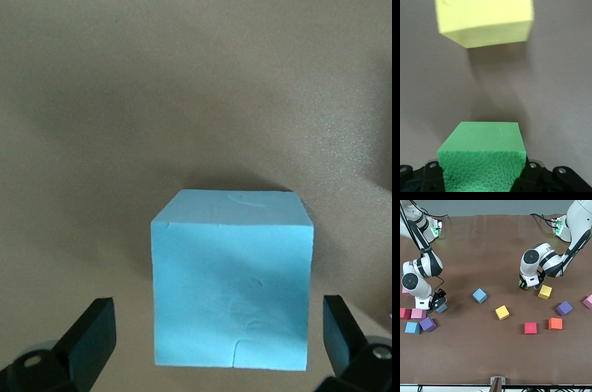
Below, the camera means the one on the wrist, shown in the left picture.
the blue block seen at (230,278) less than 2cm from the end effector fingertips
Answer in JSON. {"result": false}
